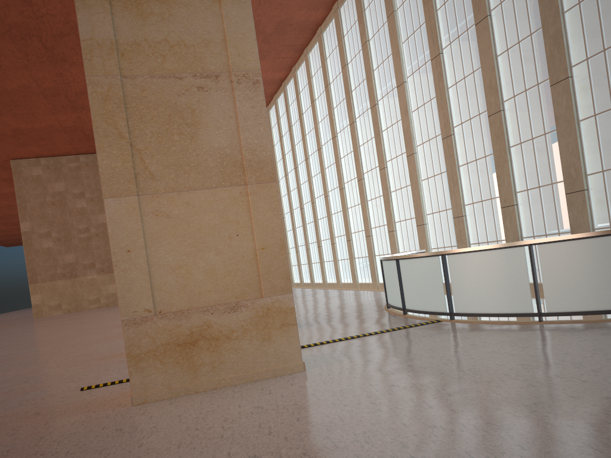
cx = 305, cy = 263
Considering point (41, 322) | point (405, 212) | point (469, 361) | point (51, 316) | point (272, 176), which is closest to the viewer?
point (469, 361)

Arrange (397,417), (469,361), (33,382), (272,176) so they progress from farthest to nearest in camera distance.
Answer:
(33,382) > (272,176) > (469,361) > (397,417)

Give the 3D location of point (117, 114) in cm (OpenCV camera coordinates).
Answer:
(-319, -254, 898)

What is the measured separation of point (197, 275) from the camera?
30.5ft

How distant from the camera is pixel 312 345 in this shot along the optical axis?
12.3 meters

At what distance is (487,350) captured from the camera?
9245mm

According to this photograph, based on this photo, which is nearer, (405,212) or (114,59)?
(114,59)

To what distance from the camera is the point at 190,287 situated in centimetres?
924

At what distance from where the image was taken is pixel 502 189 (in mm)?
19888

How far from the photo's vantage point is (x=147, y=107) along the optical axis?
9149mm

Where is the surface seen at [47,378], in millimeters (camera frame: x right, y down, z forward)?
(-6439, 2881, 13175)

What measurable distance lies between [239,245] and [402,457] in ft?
17.7

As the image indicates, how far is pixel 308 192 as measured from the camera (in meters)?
42.9

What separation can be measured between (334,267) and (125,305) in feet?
101

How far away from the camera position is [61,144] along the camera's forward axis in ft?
177

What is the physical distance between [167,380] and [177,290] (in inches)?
61.0

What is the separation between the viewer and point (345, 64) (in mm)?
32044

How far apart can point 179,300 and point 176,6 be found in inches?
204

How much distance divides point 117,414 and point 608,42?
1583 centimetres

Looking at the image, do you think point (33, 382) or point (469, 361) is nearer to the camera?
point (469, 361)

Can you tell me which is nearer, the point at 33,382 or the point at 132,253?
the point at 132,253

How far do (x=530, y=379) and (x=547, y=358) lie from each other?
1199 mm

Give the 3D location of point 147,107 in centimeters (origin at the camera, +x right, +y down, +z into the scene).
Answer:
(-274, -271, 915)
